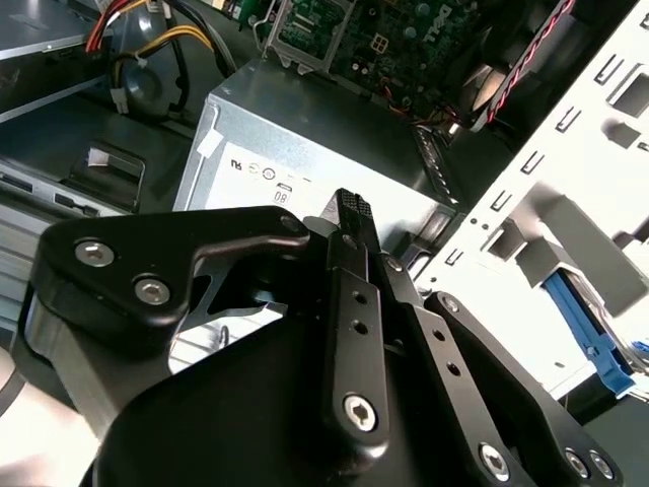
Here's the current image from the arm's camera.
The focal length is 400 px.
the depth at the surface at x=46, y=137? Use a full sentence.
The surface at x=46, y=137 sits 0.26 m from the camera.
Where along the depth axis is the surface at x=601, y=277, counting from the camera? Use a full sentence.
Looking through the camera, the surface at x=601, y=277 is about 0.29 m away.
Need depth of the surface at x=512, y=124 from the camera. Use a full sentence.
The camera is separated from the surface at x=512, y=124 by 0.19 m.
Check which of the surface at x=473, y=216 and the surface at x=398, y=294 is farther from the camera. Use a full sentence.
From the camera's viewpoint, the farther of the surface at x=473, y=216 and the surface at x=398, y=294 is the surface at x=473, y=216.
